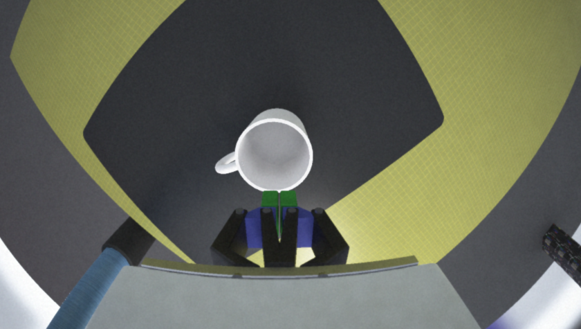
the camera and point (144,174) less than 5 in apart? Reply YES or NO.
NO.
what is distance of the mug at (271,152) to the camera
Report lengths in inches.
Depth: 12.4 in.
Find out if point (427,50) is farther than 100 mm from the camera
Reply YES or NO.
YES.
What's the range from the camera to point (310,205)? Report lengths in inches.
13.7 in or so.
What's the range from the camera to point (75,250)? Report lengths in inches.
It's about 53.7 in away.
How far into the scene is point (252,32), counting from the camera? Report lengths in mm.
The camera is 262 mm from point (252,32).
